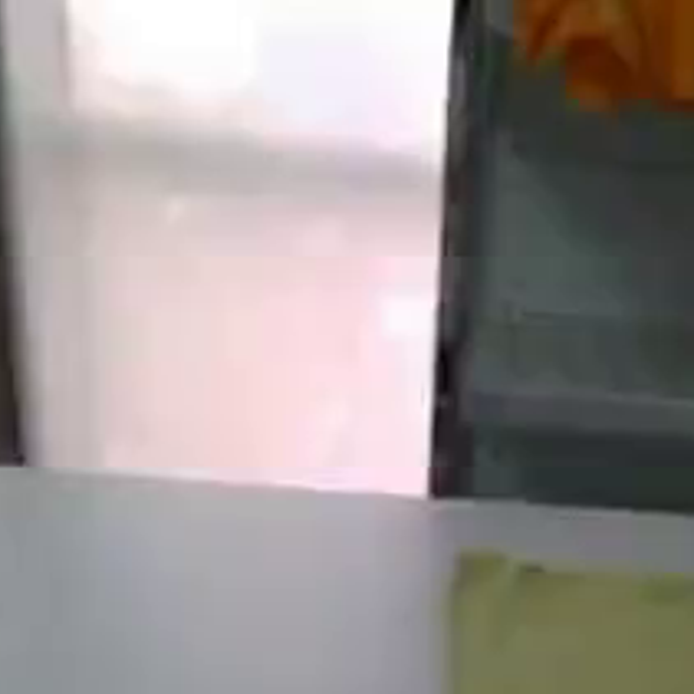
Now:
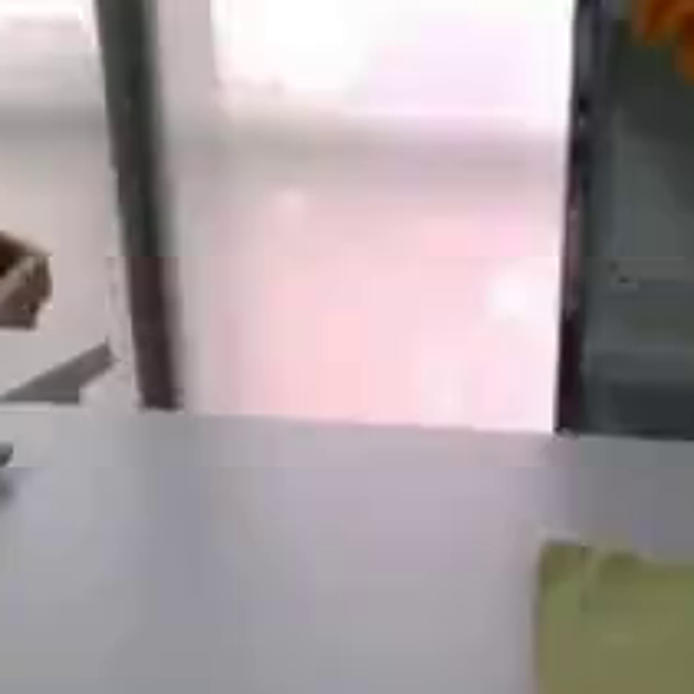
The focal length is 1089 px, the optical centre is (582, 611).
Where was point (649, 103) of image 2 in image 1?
[534, 128]
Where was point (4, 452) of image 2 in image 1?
out of view
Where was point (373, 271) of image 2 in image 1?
[240, 288]
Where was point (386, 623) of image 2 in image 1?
out of view
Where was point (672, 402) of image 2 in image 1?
[555, 437]
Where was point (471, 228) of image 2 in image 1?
[347, 247]
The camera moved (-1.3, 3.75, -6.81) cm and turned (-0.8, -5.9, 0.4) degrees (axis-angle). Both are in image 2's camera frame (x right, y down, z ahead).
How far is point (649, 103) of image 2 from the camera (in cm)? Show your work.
In image 1: (534, 128)
Lens distortion: small
Corrected for the turn = (534, 128) rotated by (0.8, 5.9, -0.4) degrees = (643, 109)
Shift in x = 643 - 649 = -6 px, too small to triangulate
Estimated depth ≈ 141.0 cm
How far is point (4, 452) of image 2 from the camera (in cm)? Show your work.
In image 1: out of view, so can't triangulate
Estimated depth ≈ 54.9 cm
